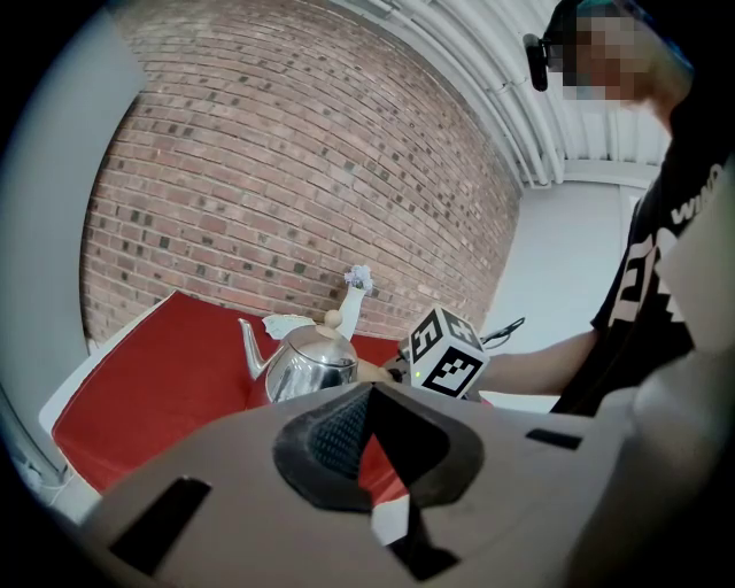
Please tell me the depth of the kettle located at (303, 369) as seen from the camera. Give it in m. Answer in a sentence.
Relative to the camera, the kettle located at (303, 369) sits at a depth of 0.177 m.
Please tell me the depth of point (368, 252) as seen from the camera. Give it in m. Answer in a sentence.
Relative to the camera, point (368, 252) sits at a depth of 0.780 m.
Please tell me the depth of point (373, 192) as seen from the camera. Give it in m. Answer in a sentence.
Relative to the camera, point (373, 192) sits at a depth of 0.710 m.
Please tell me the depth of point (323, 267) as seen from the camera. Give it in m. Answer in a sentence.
Relative to the camera, point (323, 267) sits at a depth of 0.706 m.
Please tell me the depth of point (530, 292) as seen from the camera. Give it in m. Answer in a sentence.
Relative to the camera, point (530, 292) sits at a depth of 1.257 m.
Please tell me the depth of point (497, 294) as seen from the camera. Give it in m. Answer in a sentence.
Relative to the camera, point (497, 294) sits at a depth of 1.492 m.
